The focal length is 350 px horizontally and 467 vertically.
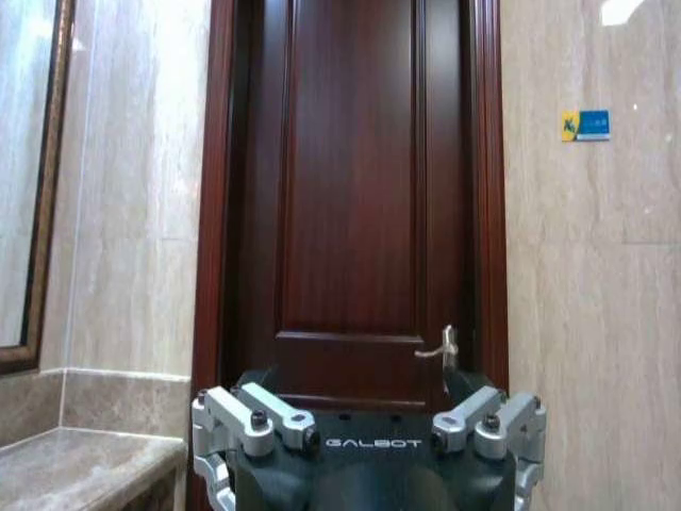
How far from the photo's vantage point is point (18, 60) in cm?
106.0

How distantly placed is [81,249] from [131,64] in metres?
0.433

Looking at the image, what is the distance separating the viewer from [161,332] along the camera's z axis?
0.942m

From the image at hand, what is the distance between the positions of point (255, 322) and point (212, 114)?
454 millimetres

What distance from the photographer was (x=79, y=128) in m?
1.011

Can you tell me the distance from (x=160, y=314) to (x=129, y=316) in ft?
0.292

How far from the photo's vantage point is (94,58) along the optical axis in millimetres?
1043

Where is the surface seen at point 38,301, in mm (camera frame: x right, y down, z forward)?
(-756, 86, 856)

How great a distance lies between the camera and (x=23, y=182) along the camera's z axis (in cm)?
102.3

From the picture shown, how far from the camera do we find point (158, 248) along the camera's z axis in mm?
968

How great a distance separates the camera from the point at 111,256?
0.974 m

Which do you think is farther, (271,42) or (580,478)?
(271,42)

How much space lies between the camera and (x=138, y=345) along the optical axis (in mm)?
943

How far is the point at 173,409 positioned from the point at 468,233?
85.7 cm

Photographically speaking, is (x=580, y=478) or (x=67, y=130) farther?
(x=67, y=130)

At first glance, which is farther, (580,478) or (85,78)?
(85,78)

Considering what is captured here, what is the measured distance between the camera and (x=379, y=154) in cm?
103.3

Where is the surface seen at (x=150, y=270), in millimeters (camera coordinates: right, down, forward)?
(-538, 31, 962)

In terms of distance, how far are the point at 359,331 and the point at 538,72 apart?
0.712 m

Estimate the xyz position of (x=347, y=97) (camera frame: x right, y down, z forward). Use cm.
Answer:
(1.0, -36.3, 105.8)

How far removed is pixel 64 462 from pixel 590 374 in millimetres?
1211
